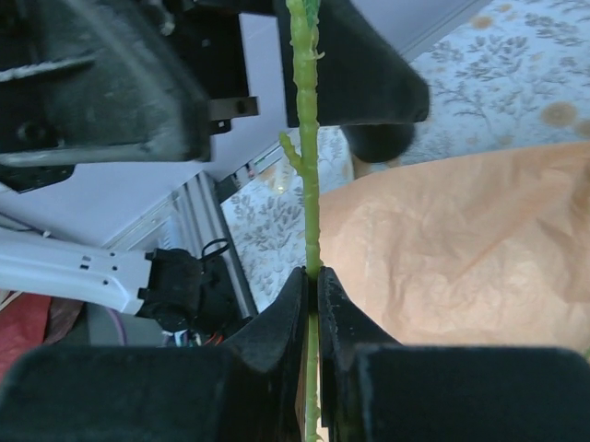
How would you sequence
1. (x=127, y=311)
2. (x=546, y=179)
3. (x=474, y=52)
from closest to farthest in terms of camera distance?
1. (x=546, y=179)
2. (x=127, y=311)
3. (x=474, y=52)

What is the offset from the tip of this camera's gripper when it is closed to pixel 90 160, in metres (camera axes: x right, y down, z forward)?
(-0.061, -0.036, -0.042)

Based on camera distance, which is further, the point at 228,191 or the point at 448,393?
the point at 228,191

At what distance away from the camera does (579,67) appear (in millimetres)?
483

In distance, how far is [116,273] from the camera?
444 mm

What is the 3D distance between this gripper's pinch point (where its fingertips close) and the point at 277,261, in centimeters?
43.5

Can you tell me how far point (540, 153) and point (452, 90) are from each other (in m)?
0.196

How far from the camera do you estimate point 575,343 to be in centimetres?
34.1

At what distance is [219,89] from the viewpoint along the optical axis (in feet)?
0.616

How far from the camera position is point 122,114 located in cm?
9.6

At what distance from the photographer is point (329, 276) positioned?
0.127m

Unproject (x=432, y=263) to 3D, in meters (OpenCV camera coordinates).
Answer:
(0.152, 0.047, 0.432)

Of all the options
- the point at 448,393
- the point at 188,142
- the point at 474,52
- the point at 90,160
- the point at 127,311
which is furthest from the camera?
the point at 474,52

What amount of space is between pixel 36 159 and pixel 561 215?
442 millimetres

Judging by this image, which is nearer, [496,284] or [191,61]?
[191,61]

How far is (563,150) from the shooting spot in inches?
16.14

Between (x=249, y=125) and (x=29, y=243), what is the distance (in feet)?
1.377

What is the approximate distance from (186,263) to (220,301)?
0.084 metres

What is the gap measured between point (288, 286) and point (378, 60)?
0.087m

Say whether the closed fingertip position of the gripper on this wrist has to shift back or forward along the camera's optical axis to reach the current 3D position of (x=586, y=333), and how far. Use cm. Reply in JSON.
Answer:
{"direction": "forward", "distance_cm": 19.0}

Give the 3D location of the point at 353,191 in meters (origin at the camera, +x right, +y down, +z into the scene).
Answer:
(0.072, -0.037, 0.489)

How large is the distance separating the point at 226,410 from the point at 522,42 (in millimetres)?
664

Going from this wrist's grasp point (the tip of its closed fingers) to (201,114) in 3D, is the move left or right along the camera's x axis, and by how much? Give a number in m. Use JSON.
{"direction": "left", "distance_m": 0.027}

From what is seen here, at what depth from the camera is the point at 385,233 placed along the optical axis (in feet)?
1.506

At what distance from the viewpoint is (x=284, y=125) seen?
758 millimetres

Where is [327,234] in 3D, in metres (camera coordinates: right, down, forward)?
(0.041, 0.017, 0.491)

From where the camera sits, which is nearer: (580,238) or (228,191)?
(580,238)
